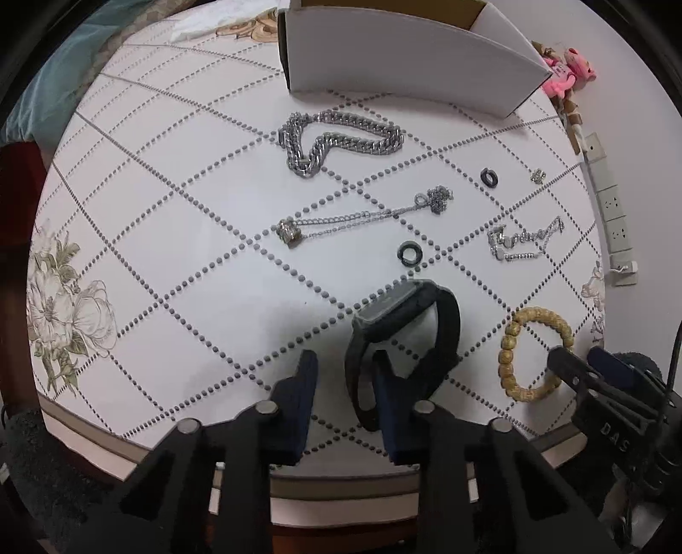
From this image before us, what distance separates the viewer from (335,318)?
132mm

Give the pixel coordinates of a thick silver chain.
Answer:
(341, 141)

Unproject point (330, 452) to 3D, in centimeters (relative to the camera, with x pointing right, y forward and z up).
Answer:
(-0.7, 12.7, -9.2)

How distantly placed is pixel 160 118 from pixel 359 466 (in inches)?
10.88

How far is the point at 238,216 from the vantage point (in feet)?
0.431

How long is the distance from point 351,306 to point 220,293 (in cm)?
7.0

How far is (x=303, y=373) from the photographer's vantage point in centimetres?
10.0

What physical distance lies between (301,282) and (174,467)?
10.2 centimetres

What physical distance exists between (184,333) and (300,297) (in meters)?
0.069

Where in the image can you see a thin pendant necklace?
[362,220]

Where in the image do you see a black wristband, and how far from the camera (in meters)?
(405,341), 0.135 meters

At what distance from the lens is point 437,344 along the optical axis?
0.425 feet

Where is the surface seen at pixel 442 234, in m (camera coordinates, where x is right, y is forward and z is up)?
(0.058, 0.142, 0.032)

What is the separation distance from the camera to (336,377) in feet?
0.428

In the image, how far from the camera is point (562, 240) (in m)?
0.153

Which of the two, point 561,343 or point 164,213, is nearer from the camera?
point 164,213

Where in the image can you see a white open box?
(409, 51)

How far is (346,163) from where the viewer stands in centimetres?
13.9

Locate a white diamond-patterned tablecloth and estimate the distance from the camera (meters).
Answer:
(192, 273), 0.127 meters

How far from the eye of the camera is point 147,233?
125 millimetres

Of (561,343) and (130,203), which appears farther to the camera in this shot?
(561,343)
